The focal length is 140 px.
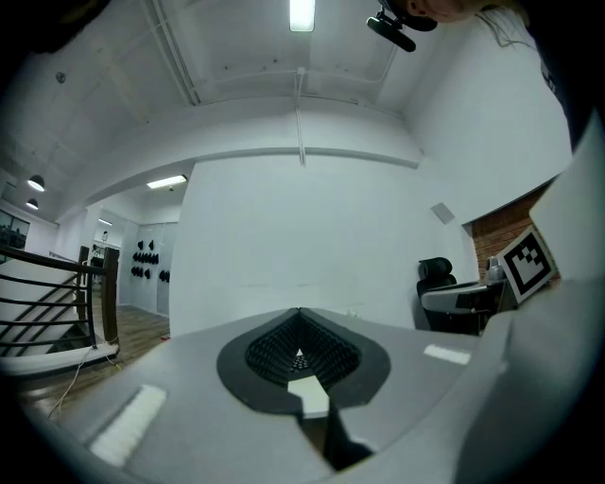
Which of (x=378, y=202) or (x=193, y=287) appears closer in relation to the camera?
(x=193, y=287)

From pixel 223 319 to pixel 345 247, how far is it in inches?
37.42

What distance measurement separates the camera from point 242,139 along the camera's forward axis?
1122 millimetres

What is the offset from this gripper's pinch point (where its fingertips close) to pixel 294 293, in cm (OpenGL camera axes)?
(-4.1, -28.6, -75.3)

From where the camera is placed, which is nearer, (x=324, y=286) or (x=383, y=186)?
(x=324, y=286)

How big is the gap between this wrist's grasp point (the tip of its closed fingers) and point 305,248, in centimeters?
83.2

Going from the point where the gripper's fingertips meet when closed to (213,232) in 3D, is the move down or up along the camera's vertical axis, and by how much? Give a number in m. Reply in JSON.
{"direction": "up", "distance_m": 0.109}

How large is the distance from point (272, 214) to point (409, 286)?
1.17 meters

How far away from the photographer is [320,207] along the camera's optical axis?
1024 millimetres

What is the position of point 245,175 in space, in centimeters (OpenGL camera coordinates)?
(-44.9, 53.3, -107.8)

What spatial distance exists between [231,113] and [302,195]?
4.710 ft

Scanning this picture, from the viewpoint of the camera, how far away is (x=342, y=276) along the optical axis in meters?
0.90

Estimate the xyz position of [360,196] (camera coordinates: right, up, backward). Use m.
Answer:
(0.490, 0.352, -1.069)

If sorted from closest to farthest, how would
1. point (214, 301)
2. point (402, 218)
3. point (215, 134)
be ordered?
point (214, 301), point (402, 218), point (215, 134)

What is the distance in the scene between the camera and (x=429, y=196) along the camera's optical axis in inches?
44.50

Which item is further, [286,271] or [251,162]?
[251,162]

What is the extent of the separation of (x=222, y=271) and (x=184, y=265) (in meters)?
0.33

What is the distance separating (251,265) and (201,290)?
408 mm

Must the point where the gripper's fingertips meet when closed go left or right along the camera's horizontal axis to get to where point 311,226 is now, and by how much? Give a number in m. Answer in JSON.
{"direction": "right", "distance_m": 0.074}

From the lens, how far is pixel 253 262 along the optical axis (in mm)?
904

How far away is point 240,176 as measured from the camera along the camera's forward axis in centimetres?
107.5

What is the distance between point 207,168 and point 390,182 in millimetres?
1688

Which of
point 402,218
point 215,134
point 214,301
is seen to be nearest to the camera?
point 214,301

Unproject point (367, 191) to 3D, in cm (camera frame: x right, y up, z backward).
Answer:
(56.1, 40.3, -108.6)

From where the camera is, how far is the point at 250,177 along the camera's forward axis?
107.3 centimetres

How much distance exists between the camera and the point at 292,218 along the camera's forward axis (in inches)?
39.03

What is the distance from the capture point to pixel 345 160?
116.6cm
